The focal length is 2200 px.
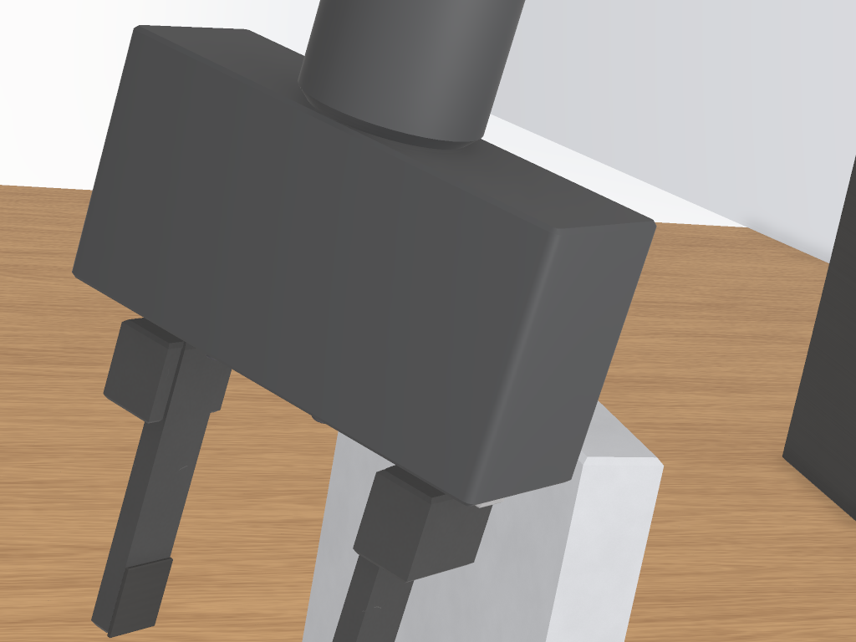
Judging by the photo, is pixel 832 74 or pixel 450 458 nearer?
pixel 450 458

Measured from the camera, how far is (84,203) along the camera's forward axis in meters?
4.542

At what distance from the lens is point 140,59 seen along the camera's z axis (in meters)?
0.513

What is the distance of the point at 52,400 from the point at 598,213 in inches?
123.70

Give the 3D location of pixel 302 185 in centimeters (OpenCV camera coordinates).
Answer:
(-2.8, -3.0, 48.7)

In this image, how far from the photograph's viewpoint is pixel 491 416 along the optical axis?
46.2 cm

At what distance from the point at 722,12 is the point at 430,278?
487.9cm

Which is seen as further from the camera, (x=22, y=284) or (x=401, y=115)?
(x=22, y=284)

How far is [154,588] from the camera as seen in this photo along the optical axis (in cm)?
55.8

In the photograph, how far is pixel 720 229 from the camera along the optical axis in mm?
5189

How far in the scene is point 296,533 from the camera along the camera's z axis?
323.5cm

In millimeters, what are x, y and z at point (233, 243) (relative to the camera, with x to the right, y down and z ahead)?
(-44, -18, 500)

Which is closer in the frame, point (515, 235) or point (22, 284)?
point (515, 235)

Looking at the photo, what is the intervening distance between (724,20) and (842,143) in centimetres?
45.1

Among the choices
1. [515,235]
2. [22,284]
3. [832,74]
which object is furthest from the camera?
[832,74]

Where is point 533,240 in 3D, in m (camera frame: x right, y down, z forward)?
(0.022, -0.017, 0.452)

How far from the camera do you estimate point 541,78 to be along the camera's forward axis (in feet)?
18.758

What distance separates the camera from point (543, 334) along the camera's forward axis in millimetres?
461

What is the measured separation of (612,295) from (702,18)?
16.094 ft

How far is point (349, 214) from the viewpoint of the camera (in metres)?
0.480

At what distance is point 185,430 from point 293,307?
0.066m

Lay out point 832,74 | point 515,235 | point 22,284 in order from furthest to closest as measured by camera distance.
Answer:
point 832,74
point 22,284
point 515,235

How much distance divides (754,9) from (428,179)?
15.799 ft
